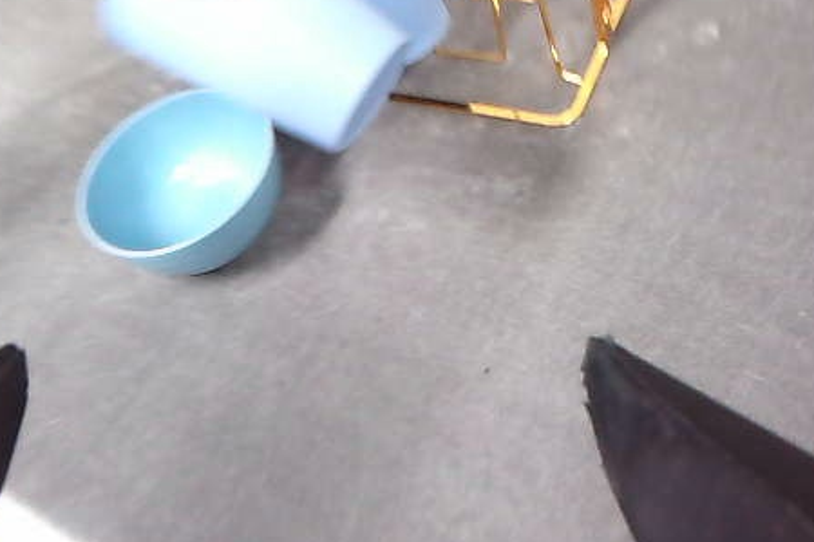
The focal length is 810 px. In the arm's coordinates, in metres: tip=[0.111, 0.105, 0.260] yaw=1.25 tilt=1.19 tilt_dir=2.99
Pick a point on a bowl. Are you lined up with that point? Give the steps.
Bowl: at (179, 185)
Going straight down, the gripper lands: below the image
Error right in the image ≈ -0.170 m
Error up in the image ≈ 0.286 m
Image right, in the arm's axes = (cos(yaw), sin(yaw)) = (cos(1.25), sin(1.25)) = (0.315, 0.949)
Image up, in the arm's axes = (-sin(yaw), cos(yaw)) = (-0.949, 0.315)
Move = error right * image right + error up * image up = -0.170 * (0.315, 0.949) + 0.286 * (-0.949, 0.315) = (-0.325, -0.071) m
Goal = tip + move = (0.111, 0.105) + (-0.325, -0.071) = (-0.214, 0.034) m
Distance to move = sqrt((-0.325)^2 + (-0.071)^2) = 0.333 m
Lined up (within 0.02 m)? 0.333 >= 0.02, so no
